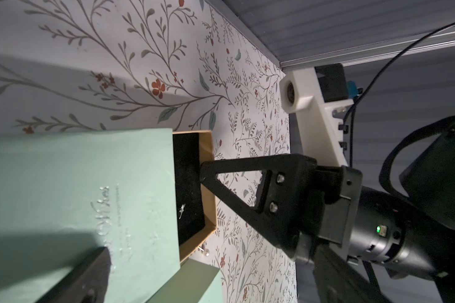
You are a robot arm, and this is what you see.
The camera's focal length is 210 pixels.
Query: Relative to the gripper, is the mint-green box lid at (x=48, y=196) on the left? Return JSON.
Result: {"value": true}
